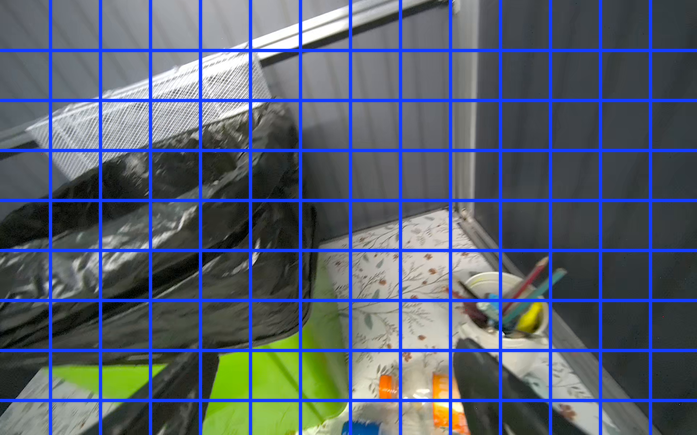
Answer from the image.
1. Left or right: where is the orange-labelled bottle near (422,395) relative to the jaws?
right
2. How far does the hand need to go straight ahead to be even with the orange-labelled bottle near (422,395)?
0.13 m
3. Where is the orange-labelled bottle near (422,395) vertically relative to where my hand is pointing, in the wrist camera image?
0.28 m down
